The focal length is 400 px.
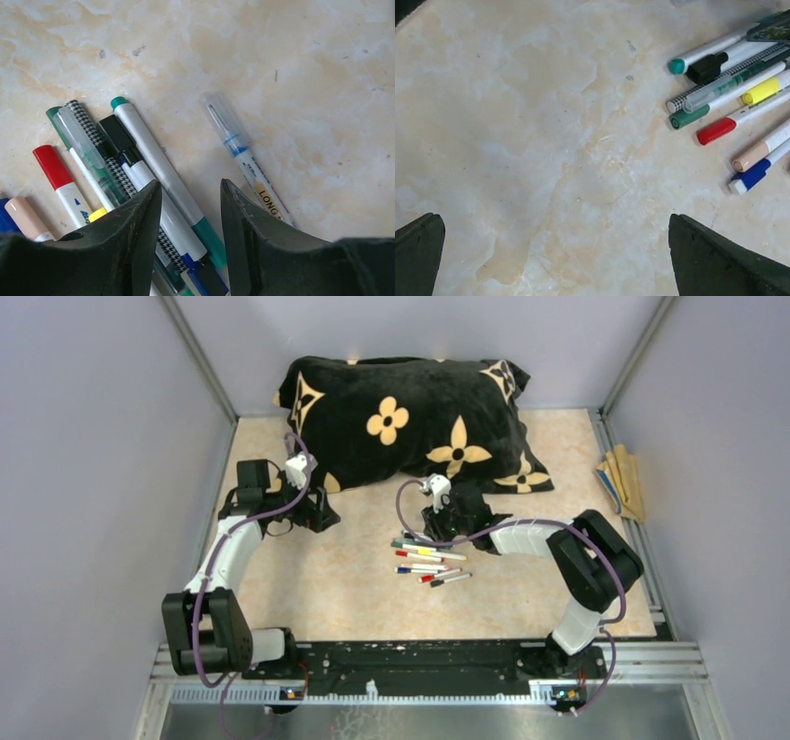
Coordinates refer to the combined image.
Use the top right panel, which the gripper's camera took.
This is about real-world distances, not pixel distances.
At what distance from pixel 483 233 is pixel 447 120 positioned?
0.080 metres

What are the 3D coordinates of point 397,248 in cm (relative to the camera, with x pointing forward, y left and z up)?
(10.0, 5.3, -2.7)

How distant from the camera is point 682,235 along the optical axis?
135 millimetres

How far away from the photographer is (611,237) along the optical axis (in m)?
0.291

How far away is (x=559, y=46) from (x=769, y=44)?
0.593 ft

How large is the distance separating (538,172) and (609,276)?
9.3cm

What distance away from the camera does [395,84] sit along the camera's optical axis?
25.1 cm

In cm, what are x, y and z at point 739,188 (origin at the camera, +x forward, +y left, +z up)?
(32.5, -11.6, -3.3)

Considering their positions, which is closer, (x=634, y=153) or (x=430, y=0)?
(x=430, y=0)

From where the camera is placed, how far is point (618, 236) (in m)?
0.293

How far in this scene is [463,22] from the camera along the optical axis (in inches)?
10.74

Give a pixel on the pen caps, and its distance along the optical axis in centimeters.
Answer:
(715,131), 32.4 centimeters

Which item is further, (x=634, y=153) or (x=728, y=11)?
(x=728, y=11)

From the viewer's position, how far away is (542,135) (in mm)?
283

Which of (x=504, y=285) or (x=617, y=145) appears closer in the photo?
(x=504, y=285)

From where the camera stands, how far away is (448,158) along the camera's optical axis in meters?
0.257

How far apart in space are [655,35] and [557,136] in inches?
4.61

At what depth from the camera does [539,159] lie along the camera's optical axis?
0.279 m
